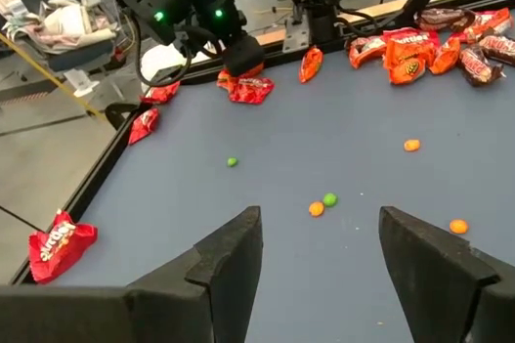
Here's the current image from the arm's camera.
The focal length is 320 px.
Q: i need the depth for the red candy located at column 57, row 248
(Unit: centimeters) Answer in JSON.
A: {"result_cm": 36.8}
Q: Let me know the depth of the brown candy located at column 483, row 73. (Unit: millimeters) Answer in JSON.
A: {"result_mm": 389}
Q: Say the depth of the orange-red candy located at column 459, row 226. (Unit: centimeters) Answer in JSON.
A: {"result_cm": 27.6}
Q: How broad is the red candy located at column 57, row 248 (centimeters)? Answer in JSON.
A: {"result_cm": 4.7}
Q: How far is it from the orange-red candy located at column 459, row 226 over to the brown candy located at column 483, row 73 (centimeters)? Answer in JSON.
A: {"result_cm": 22.2}
